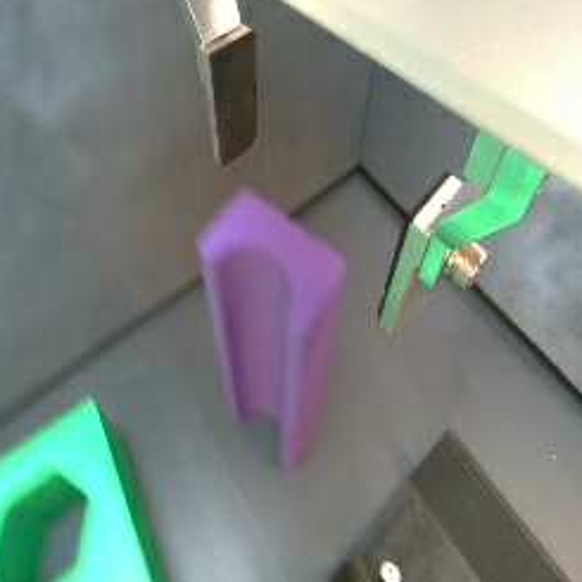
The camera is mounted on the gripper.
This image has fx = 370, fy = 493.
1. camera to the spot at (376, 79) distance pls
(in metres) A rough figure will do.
Approx. 0.40 m.
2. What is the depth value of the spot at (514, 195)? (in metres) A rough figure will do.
Approx. 0.09 m.
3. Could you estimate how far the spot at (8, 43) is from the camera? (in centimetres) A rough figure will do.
Approx. 25 cm.
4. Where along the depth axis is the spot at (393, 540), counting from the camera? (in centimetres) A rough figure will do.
Approx. 25 cm.
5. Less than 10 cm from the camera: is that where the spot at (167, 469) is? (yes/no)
No.
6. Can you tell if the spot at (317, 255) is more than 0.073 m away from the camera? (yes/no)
Yes.
